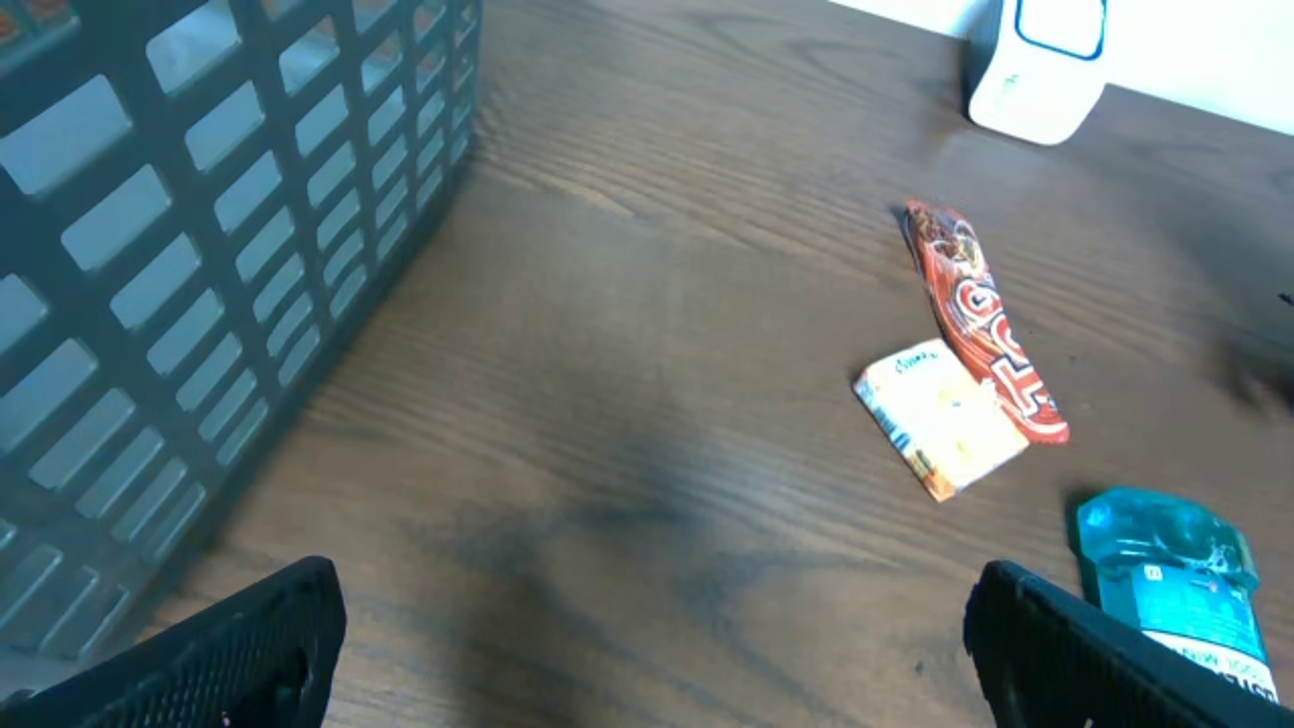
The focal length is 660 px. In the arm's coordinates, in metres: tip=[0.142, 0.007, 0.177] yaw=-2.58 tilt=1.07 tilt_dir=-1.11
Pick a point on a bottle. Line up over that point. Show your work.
Bottle: at (1165, 553)
Going straight down, the gripper lands: below the picture
Error right in the picture ≈ 0.279 m
Error up in the picture ≈ 0.077 m
Picture right, in the arm's axes = (cos(yaw), sin(yaw)) = (cos(-2.58), sin(-2.58)) = (-0.846, -0.533)
Picture up, in the arm's axes = (-sin(yaw), cos(yaw)) = (0.533, -0.846)
Move = error right · picture right + error up · picture up = 0.279 · (-0.846, -0.533) + 0.077 · (0.533, -0.846) = (-0.195, -0.214) m
New position = tip + move = (0.142, 0.007) + (-0.195, -0.214) = (-0.053, -0.207) m
Length of the move = √((-0.195)² + (-0.214)²) = 0.290 m
Lined up before the move (within 0.02 m)? 0.290 ≥ 0.02, so no
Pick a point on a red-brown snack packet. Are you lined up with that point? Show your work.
Red-brown snack packet: at (941, 239)
Going straight down, the gripper lands: below the picture
Error right in the picture ≈ 0.214 m
Error up in the picture ≈ 0.273 m
Picture right, in the arm's axes = (cos(yaw), sin(yaw)) = (cos(-2.58), sin(-2.58)) = (-0.846, -0.533)
Picture up, in the arm's axes = (-sin(yaw), cos(yaw)) = (0.533, -0.846)
Move = error right · picture right + error up · picture up = 0.214 · (-0.846, -0.533) + 0.273 · (0.533, -0.846) = (-0.036, -0.345) m
New position = tip + move = (0.142, 0.007) + (-0.036, -0.345) = (0.106, -0.338) m
Length of the move = √((-0.036)² + (-0.345)²) = 0.347 m
Lined up (within 0.02 m)? 0.347 ≥ 0.02, so no
